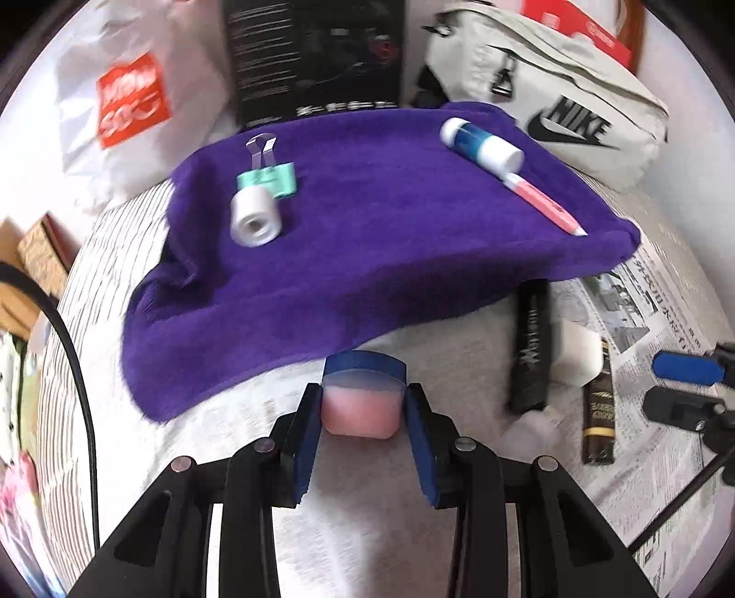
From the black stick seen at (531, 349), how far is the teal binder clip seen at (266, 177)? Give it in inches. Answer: 8.3 in
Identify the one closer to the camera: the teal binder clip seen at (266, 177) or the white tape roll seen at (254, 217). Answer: the white tape roll
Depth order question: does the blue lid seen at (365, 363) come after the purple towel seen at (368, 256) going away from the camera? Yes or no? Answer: no
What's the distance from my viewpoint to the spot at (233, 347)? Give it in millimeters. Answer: 117 mm
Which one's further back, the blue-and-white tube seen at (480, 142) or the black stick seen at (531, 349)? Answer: the blue-and-white tube
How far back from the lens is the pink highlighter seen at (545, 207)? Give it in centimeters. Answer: 18.7 cm
